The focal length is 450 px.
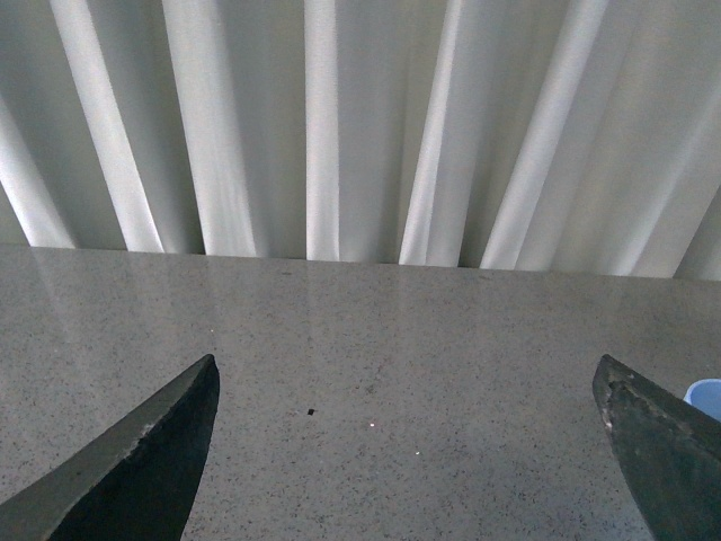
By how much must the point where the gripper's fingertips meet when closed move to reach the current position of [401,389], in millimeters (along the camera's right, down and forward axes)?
(32, 91, 348)

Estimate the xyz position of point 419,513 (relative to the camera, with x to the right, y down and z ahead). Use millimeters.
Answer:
(45, 181, 343)

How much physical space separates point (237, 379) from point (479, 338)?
27.3cm

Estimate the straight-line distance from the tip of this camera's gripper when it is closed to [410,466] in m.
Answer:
0.310

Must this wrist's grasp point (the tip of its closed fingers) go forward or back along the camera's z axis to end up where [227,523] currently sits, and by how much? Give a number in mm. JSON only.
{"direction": "forward", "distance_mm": 230}

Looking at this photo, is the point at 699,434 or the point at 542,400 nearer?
the point at 699,434

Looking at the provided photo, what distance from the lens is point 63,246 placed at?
68.0 centimetres

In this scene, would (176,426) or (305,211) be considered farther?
(305,211)

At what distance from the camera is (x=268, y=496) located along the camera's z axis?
0.351m

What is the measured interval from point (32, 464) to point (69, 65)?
1.481 feet

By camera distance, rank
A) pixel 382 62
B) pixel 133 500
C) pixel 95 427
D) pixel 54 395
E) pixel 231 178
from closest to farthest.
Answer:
pixel 133 500 → pixel 95 427 → pixel 54 395 → pixel 382 62 → pixel 231 178

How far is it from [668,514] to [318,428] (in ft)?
1.161

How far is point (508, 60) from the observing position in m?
0.522

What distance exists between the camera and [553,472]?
0.375m

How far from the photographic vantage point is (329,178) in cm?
58.2

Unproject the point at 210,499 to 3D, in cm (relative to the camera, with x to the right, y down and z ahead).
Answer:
(-11.7, 17.3, 34.7)

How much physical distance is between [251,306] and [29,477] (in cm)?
27.3

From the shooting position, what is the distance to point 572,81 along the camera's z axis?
19.34 inches

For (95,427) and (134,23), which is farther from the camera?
(134,23)

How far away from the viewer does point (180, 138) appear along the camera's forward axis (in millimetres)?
598

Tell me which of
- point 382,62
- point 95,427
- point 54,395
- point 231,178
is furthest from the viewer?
point 231,178

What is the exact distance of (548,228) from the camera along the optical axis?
2.027 feet

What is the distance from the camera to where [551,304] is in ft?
1.915

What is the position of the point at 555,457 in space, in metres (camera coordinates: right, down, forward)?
(0.170, 0.156, 0.387)

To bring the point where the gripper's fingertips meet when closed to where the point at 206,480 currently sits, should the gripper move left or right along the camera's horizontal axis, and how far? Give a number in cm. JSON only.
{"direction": "left", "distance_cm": 13.3}

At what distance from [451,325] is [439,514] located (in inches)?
9.46

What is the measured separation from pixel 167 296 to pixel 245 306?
10.5cm
